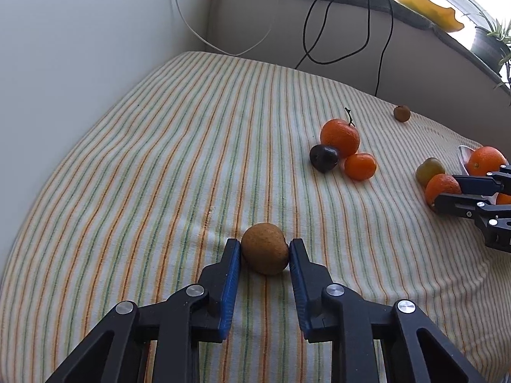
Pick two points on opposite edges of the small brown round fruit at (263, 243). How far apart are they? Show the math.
Actual size ≈ 2.7 cm
Opposite edges: (261, 222), (268, 275)
Apparent size = √((268 - 261)² + (275 - 222)²) = 53 px
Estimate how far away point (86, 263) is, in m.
0.097
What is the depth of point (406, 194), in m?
0.192
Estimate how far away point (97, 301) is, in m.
0.087
